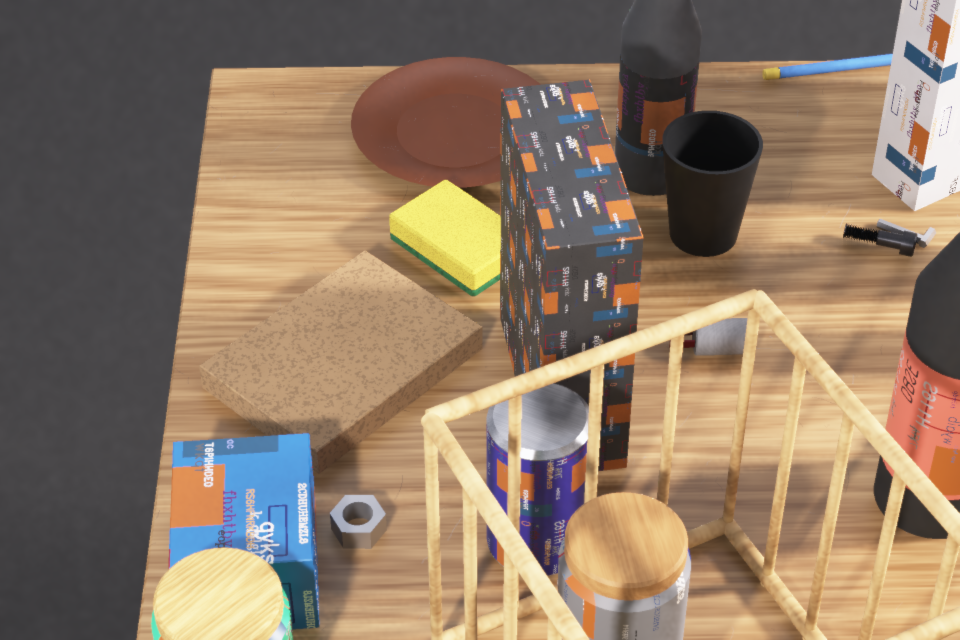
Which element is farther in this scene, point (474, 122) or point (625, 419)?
point (474, 122)

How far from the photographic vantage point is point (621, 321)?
1.254m

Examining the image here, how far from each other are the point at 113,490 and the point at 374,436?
4.043 ft

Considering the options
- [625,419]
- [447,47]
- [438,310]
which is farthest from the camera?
[447,47]

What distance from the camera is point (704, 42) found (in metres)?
3.214

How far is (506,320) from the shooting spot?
1425 millimetres

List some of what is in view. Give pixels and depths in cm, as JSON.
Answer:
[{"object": "hex key", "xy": [900, 230], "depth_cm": 151.8}, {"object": "plug", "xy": [718, 338], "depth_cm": 141.6}]

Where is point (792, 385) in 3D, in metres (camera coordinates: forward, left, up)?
(1.151, -0.182, -0.038)

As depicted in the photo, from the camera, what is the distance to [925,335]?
1203 mm

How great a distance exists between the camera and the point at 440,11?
3278 mm

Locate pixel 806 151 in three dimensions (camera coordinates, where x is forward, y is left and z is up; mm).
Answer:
(1596, -263, 136)

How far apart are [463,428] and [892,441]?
0.386 meters

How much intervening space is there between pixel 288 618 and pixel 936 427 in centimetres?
41.9

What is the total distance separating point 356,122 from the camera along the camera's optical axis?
1.603m

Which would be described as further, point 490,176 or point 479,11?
point 479,11

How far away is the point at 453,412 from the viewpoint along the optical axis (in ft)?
3.595

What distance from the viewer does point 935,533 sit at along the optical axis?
130.5cm

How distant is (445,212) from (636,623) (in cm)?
47.7
